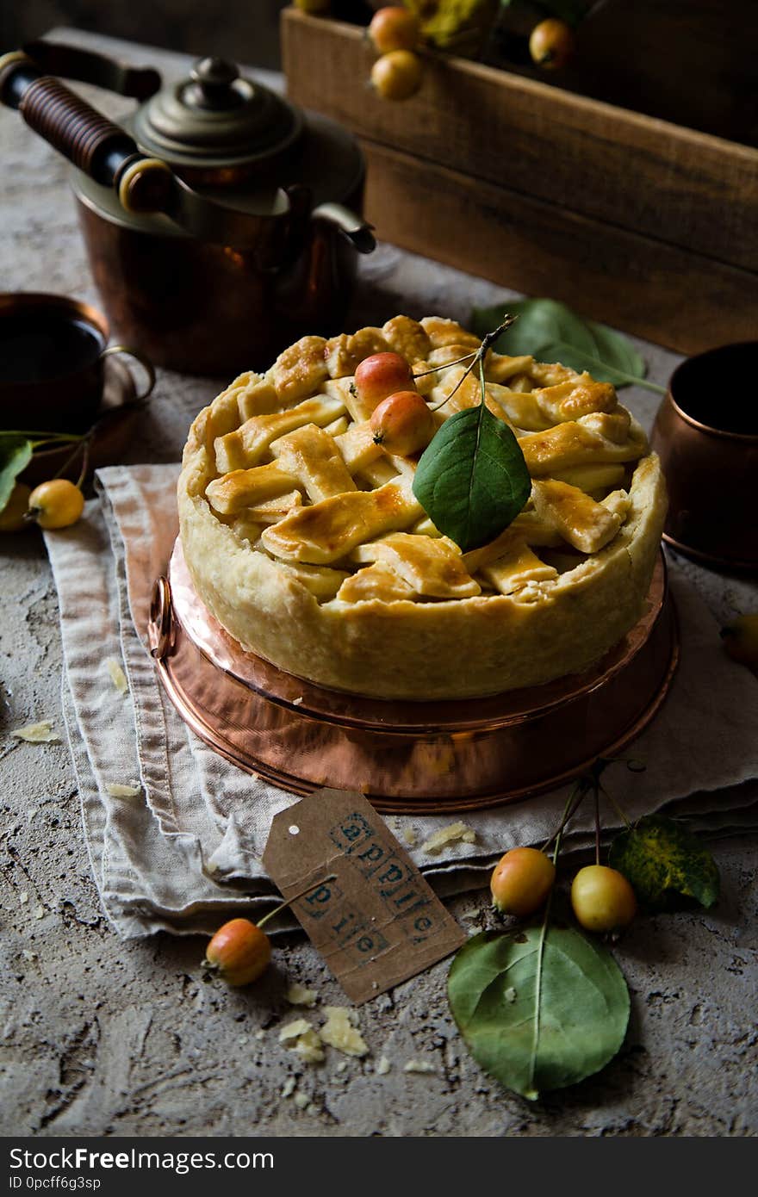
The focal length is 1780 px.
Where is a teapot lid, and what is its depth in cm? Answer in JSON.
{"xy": [215, 120], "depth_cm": 91.1}
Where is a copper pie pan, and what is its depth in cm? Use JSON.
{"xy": [404, 730], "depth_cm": 70.0}
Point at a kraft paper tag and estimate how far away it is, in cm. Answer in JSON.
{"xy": [359, 896], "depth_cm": 69.0}
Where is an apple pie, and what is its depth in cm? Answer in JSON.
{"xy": [376, 546], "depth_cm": 69.5}
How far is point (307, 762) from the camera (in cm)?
72.2
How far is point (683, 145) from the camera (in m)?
0.93
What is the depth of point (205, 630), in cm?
75.2
